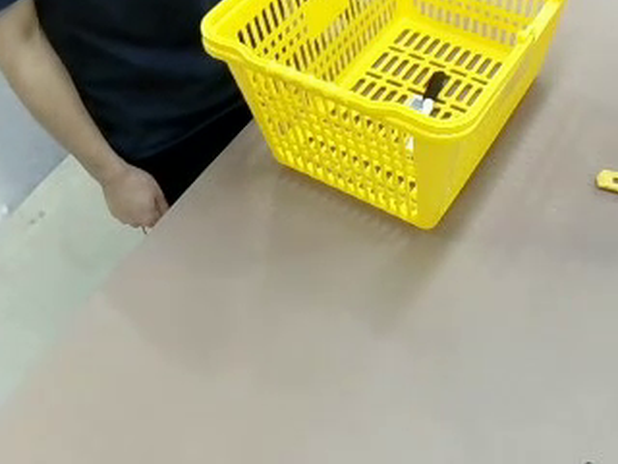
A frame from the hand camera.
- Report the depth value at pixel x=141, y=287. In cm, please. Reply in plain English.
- In camera coordinates, pixel x=141, y=287 has a depth of 66.7 cm.
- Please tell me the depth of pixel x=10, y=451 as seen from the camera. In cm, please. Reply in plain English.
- Pixel x=10, y=451 is at a depth of 58.1 cm.
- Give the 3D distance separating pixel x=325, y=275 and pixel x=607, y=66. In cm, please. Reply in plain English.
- The segment joining pixel x=325, y=275 and pixel x=607, y=66 has a length of 44.7 cm.
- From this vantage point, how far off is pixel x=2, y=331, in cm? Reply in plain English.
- Pixel x=2, y=331 has a depth from the camera of 168.4 cm.
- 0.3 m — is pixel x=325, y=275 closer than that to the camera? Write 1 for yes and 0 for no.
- 0
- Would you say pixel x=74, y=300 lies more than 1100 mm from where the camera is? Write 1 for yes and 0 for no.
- 1
